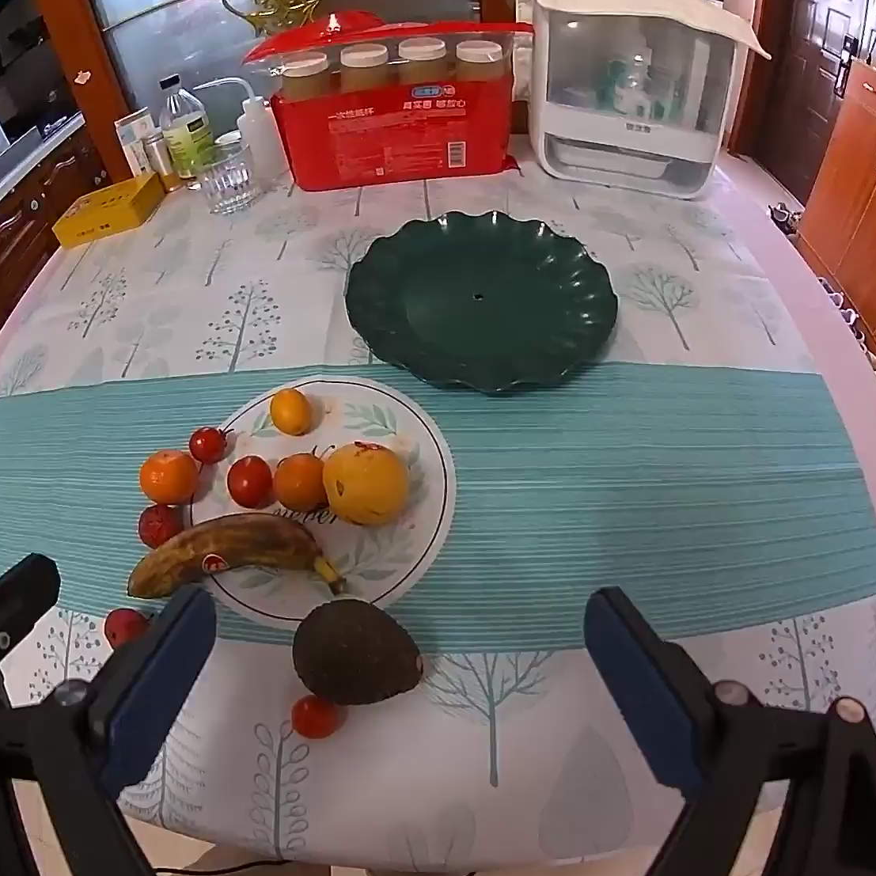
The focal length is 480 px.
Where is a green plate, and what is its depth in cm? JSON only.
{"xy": [487, 304], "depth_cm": 41.6}
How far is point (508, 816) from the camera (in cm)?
22.0
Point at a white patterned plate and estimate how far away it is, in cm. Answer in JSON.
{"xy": [382, 561], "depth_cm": 31.2}
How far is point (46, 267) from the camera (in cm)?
60.1
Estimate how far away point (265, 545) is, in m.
0.29
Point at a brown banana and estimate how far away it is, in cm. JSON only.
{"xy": [237, 540], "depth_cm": 29.5}
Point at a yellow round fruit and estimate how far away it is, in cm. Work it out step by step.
Pixel: (365, 475)
Edges: (324, 483), (408, 483)
Apparent size = 408 - 324 = 84 px
Actual size: about 5.2 cm
Distance from the camera = focal length * actual size / apparent size = 480 * 5.2 / 84 = 29.7 cm
